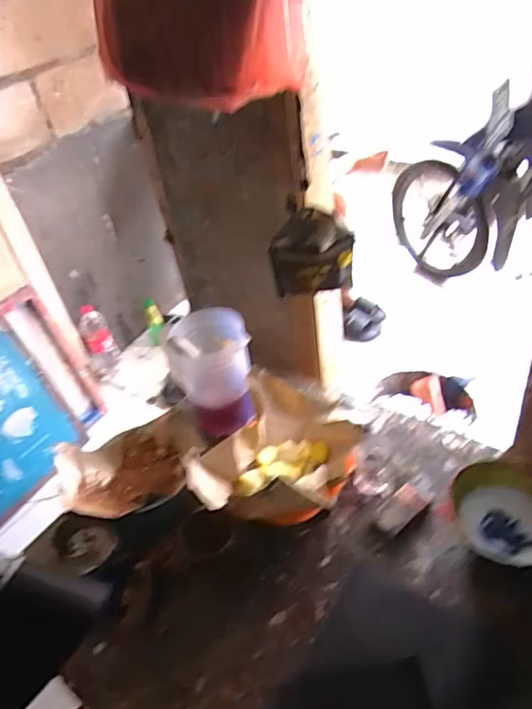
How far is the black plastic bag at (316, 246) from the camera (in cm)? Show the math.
Endpoints: (311, 206), (311, 296)
Actual size ≈ 14.6 cm
Apparent size = 296 - 206 = 90 px
Focal length ≈ 530 px
Depth = focal length · actual size / apparent size = 530 · 14.6 / 90 = 86.0 cm
